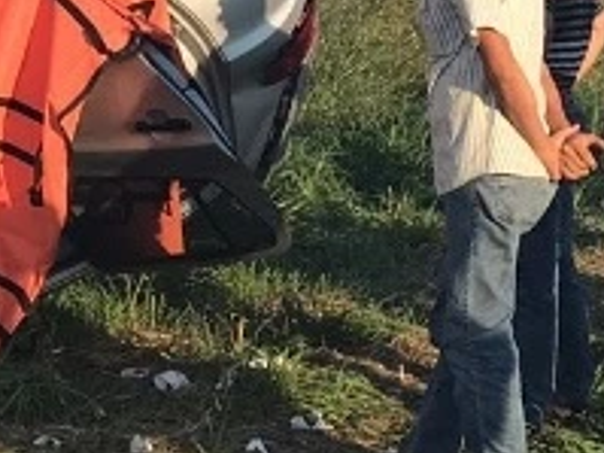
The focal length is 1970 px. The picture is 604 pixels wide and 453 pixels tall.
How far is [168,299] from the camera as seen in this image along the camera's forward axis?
24.1 feet

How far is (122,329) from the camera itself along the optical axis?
274 inches

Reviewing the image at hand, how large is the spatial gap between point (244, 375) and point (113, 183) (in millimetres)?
751

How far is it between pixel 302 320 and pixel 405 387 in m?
0.86

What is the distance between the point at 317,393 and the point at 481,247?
1.45 m

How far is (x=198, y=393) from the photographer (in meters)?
6.26

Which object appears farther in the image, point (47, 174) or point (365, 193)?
point (365, 193)

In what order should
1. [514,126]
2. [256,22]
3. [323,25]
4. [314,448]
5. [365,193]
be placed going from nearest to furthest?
[514,126] < [314,448] < [256,22] < [365,193] < [323,25]

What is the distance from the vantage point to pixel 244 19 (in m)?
6.97

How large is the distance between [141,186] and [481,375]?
1.92 metres

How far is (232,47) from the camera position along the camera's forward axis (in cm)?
694

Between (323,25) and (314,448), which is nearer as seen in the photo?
(314,448)

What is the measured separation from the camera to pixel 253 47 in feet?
23.0

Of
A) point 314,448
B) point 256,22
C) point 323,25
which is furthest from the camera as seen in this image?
point 323,25

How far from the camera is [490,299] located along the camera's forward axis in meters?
4.98

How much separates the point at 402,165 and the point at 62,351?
388 centimetres

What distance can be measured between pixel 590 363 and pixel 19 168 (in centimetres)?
186

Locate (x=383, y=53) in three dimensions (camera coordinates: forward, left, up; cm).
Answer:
(1252, -52, 110)

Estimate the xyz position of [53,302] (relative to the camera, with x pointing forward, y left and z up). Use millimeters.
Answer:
(6964, 884, -270)

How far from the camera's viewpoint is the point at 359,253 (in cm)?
852

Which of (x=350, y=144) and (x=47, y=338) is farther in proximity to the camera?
(x=350, y=144)

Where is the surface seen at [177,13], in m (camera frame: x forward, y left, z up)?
(6.69, 0.42, 0.72)

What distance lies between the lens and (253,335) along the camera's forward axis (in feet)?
23.1
